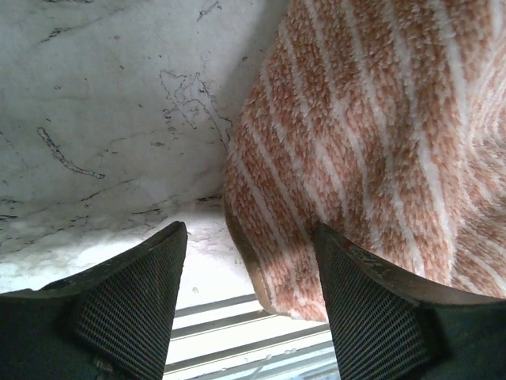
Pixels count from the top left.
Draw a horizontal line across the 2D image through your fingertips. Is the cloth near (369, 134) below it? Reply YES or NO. NO.
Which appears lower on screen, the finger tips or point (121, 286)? Point (121, 286).
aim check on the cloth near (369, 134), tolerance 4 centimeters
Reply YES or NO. NO.
